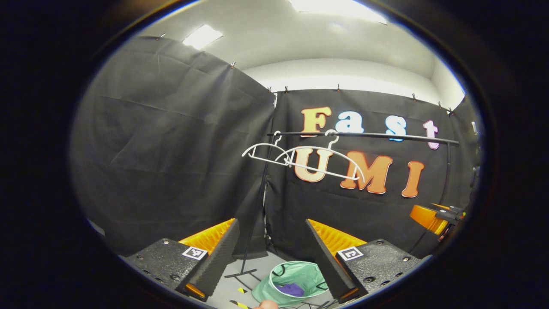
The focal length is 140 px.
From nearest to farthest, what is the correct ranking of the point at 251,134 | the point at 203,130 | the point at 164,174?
the point at 164,174 < the point at 203,130 < the point at 251,134

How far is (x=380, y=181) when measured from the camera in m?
0.724

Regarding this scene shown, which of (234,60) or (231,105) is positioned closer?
(231,105)

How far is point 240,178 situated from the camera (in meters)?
1.011

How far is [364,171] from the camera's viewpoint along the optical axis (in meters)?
0.799

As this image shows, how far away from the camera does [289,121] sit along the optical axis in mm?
1198

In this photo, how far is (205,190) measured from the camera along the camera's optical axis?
2.567 feet

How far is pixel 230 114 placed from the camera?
37.55 inches

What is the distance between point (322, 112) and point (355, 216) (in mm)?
965

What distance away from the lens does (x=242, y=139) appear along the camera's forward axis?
1052 millimetres

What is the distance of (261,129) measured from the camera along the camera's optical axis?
1.195 m

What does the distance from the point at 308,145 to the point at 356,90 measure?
0.722 m

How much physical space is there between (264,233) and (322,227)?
1.135 metres

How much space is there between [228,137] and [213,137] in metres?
0.124

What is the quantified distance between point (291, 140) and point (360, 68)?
6.127ft

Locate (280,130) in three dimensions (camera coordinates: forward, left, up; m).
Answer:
(1.202, -0.059, 0.262)

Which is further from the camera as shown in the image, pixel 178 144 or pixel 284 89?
pixel 284 89

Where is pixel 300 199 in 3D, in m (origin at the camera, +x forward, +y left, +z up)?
(1.036, -0.215, -0.394)

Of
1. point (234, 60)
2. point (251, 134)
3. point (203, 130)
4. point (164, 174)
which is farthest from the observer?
point (234, 60)

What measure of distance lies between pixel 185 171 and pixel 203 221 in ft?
1.316

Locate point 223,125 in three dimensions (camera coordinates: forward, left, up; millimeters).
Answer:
(908, 363, 251)

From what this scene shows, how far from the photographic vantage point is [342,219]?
2.729 feet
